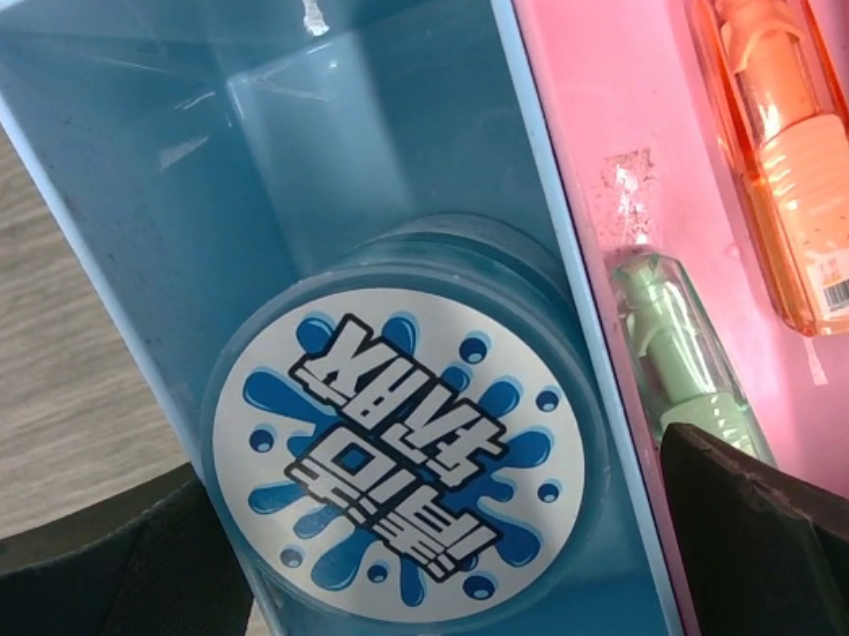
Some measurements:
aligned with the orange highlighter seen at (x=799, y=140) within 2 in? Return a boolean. False
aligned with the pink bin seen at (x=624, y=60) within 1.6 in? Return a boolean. False
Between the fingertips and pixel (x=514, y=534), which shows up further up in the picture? In the picture, the fingertips appear further up.
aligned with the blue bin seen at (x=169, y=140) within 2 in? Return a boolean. False
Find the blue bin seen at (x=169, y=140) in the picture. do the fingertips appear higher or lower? In the picture, the fingertips appear lower than the blue bin seen at (x=169, y=140).
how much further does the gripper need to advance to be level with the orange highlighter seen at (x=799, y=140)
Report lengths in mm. Around 44 mm forward.
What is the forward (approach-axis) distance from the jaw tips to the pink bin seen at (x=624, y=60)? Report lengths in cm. Still 6.6 cm.
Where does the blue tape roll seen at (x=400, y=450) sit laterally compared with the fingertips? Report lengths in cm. Best guess: 1.1 cm left.
